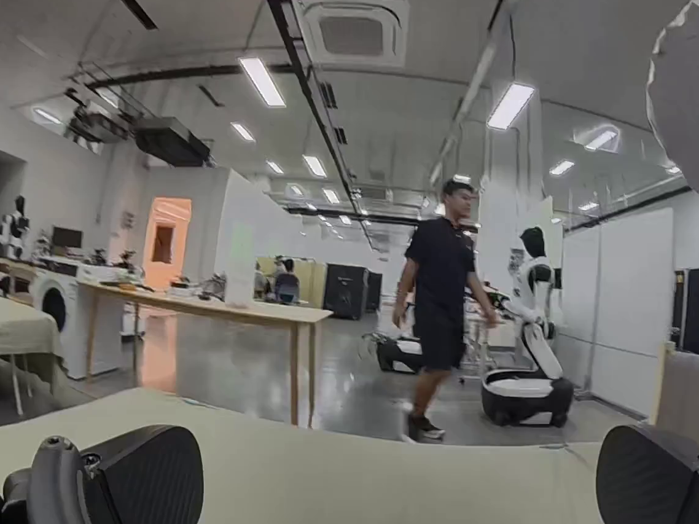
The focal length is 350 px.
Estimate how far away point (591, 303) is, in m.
3.311
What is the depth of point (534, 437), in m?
2.140
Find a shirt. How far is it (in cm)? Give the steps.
Pixel: (440, 249)
Edges: (435, 306), (445, 218)
Size in the image = sqrt((445 - 435)^2 + (306 - 218)^2) = 89 px
Physical size ≈ 57.4 cm
Depth = focal length * physical size / size in the image = 350 * 57.4 / 89 = 225.7 cm
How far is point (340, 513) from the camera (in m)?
0.616
